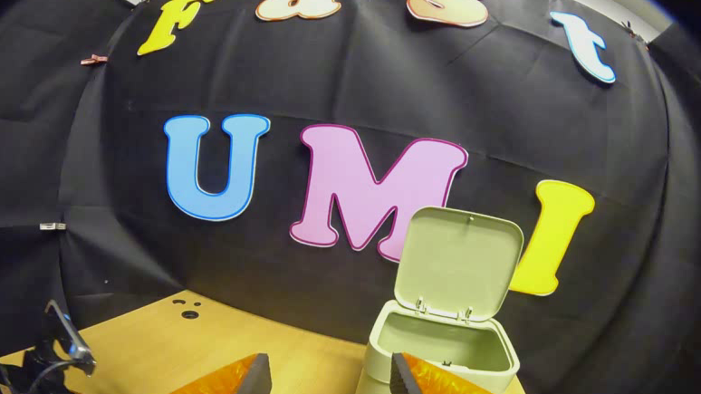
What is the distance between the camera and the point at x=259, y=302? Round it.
76 cm

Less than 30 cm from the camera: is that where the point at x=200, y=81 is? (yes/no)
No

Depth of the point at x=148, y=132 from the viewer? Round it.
65 cm

